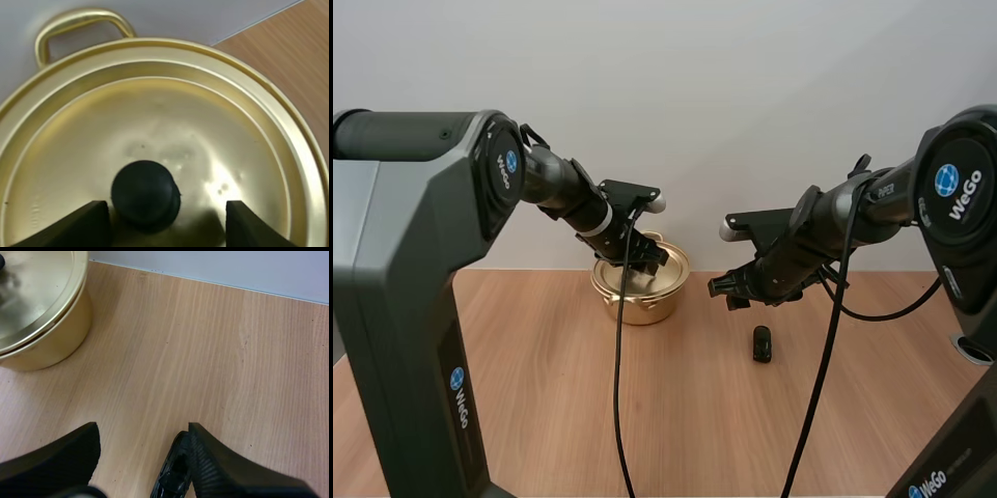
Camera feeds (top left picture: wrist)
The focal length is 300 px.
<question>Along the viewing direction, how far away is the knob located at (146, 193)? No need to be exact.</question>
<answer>Maybe 0.10 metres.</answer>
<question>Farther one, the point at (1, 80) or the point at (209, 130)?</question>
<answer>The point at (1, 80) is more distant.</answer>
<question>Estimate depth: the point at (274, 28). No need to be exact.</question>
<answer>Estimated at 0.25 metres.</answer>
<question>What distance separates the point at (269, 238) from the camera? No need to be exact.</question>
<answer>0.08 metres or so.</answer>
